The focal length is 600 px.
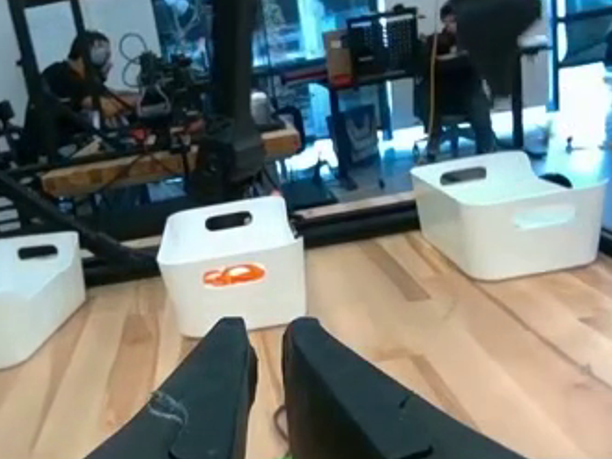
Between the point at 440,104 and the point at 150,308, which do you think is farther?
the point at 440,104

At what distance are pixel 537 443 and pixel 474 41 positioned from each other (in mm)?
321

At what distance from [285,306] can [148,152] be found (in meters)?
1.338

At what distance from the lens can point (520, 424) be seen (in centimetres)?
39.7

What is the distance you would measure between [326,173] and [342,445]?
3708 mm

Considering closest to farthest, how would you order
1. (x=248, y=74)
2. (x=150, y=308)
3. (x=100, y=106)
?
(x=150, y=308)
(x=248, y=74)
(x=100, y=106)

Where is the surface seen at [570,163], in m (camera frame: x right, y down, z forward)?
(1.518, -0.378, 3.777)

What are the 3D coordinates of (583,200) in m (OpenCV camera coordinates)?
(0.252, -0.026, 0.599)

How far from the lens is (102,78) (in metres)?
2.435

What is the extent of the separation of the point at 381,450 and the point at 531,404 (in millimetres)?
392

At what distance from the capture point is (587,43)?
427.7 cm

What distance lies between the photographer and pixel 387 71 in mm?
3634

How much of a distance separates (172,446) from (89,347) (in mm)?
562

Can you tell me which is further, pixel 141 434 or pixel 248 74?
pixel 248 74

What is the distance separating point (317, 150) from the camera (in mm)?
3772

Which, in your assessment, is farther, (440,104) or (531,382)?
(440,104)

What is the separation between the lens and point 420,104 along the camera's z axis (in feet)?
12.327

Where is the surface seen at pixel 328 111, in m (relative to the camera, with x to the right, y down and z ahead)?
(0.117, -0.700, 3.698)

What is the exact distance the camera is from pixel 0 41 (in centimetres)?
320.7

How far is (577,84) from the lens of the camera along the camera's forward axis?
433.7 cm

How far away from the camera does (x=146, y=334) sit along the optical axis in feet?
1.937

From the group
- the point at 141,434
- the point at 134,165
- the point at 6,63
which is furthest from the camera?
the point at 6,63

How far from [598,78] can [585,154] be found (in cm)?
66.2
